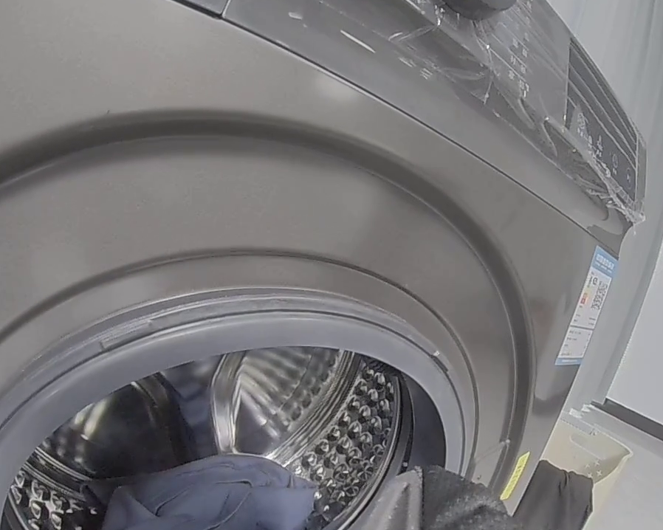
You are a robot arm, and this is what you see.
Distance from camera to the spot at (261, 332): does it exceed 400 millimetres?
No.
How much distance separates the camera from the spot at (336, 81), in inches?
5.5 inches.
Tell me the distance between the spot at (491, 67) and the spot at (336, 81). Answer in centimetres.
7.9 centimetres.
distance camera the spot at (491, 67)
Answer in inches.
6.2 inches.
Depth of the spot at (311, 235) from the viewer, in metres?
0.168 metres.
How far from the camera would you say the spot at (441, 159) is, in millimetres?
172 millimetres.
